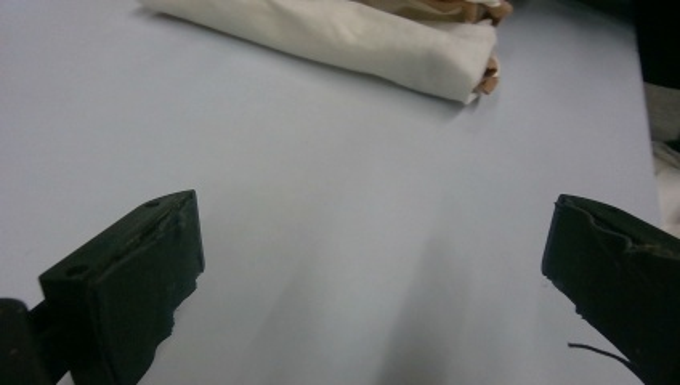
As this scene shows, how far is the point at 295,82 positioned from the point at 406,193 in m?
0.09

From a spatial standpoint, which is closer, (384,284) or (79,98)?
(384,284)

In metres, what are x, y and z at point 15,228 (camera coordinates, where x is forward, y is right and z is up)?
(0.135, -0.127, -0.014)

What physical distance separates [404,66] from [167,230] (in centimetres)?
15.9

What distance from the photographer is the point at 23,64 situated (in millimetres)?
191

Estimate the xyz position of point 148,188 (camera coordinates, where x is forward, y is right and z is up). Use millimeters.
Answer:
(151, -84, 2)

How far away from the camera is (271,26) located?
0.20 meters

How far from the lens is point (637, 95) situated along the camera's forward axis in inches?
9.09

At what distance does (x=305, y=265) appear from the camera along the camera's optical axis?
0.449 feet

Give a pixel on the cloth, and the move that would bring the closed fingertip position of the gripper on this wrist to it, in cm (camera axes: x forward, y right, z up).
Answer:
[353,37], offset (7.8, -0.2, 9.3)

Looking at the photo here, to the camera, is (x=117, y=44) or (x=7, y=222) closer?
(x=7, y=222)

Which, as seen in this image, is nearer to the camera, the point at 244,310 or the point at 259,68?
the point at 244,310

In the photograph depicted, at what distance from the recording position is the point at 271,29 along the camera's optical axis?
0.677ft

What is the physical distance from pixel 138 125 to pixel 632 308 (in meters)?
0.20

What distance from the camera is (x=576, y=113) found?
212 millimetres

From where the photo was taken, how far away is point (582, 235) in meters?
0.08

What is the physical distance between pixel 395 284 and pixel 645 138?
7.34 inches

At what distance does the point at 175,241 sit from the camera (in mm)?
77
